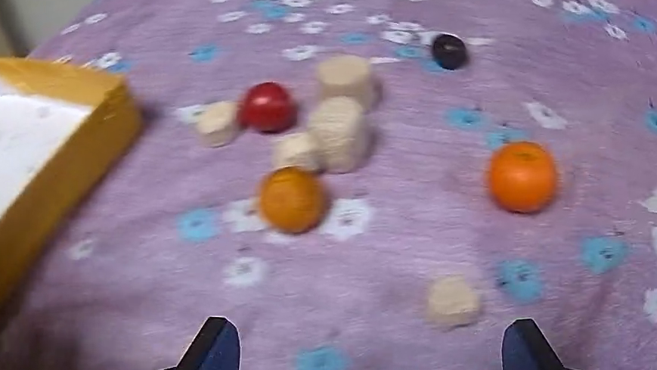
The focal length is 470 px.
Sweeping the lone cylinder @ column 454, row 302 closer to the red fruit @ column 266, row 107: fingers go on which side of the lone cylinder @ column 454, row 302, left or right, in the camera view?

Right

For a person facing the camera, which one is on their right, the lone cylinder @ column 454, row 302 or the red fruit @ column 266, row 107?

The red fruit

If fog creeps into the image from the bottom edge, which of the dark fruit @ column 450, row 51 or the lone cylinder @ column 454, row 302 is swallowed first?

The lone cylinder

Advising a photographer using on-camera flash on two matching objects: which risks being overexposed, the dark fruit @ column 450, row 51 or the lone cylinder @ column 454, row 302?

The lone cylinder

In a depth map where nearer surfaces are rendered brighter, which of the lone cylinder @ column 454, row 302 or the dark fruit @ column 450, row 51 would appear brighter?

The lone cylinder

